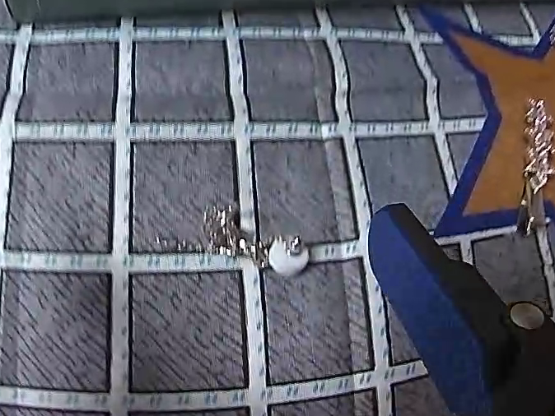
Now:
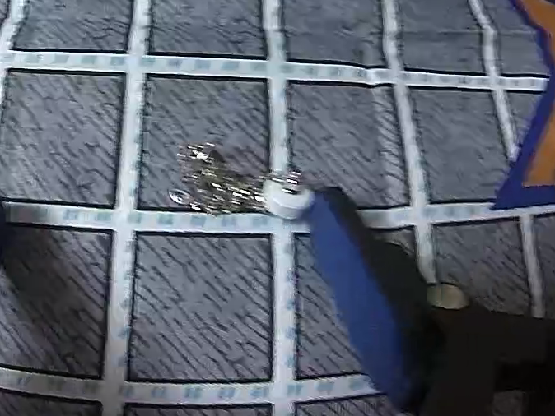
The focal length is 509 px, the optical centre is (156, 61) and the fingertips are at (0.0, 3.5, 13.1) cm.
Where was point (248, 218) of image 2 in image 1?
[221, 257]
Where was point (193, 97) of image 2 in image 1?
[172, 158]
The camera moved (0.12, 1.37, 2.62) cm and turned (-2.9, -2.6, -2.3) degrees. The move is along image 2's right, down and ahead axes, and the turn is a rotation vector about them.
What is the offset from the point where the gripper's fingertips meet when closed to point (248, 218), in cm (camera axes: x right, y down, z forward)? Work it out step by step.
In image 1: (221, 257)
Lens distortion: too large to triangulate
Depth ≈ 12.1 cm
Right of the camera ≈ 2.3 cm
Down from the camera ≈ 3.9 cm
Offset = (right, down, depth) − fingertips = (2.3, 3.9, 12.1) − (0.0, 3.5, 13.1) = (2.3, 0.4, -1.0) cm
Between the fingers? maybe
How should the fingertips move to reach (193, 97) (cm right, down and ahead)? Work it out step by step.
In image 1: (172, 158)
Lens distortion: small
With the camera's turn undone = (172, 158) rotated by (2.9, 2.6, 2.3) degrees = (192, 133)
Disparity in y = 133 − 97 = 36 px
Pixels from centre = 133 − 61 = 72 px
Depth = (focal length × move down − pixels from centre × move ahead) ÷ disparity = (509 × 1.37 − 72 × 2.62) ÷ 36 = (697.33 − 188.64) ÷ 36 = 508.69 ÷ 36 = 14.1 cm
Right of the camera = (x − centre x) × depth ÷ focal length = (193 − 156) × 14.1 ÷ 509 = 1.0 cm
Down from the camera = (y − centre y) × depth ÷ focal length = (97 − 61) × 14.1 ÷ 509 = 1.0 cm
Offset = (right, down, depth) − fingertips = (1.0, 1.0, 14.1) − (0.0, 3.5, 13.1) = (1.0, -2.5, 1.0) cm
Between the fingers? no
